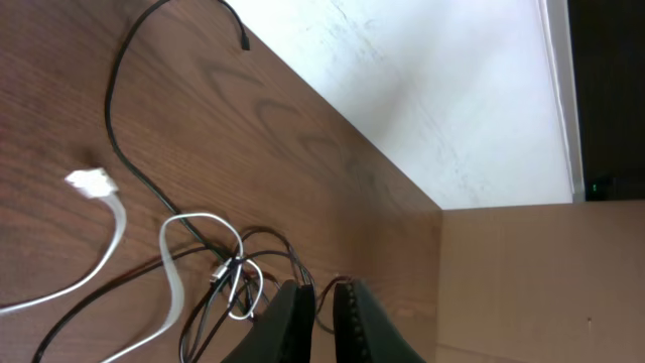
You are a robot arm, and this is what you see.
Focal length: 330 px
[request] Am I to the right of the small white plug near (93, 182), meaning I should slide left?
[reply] Yes.
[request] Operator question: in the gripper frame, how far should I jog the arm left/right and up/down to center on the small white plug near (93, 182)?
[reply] 0.221 meters left and 0.064 meters down.
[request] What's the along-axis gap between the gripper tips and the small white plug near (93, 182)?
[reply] 0.206 meters forward.
